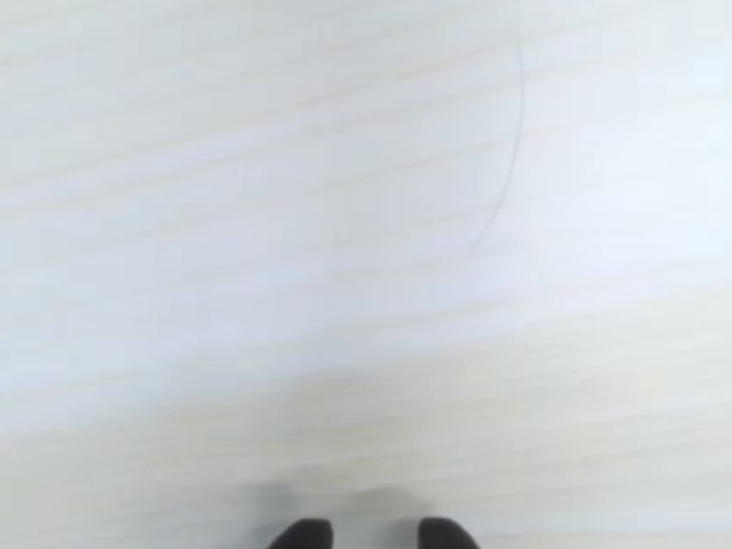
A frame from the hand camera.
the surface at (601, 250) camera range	4.9 in
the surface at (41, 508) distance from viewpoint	4.8 in
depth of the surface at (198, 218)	5.0 in
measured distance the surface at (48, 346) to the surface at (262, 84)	2.8 in
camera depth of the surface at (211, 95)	5.1 in
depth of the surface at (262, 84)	5.1 in
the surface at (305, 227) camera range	5.0 in
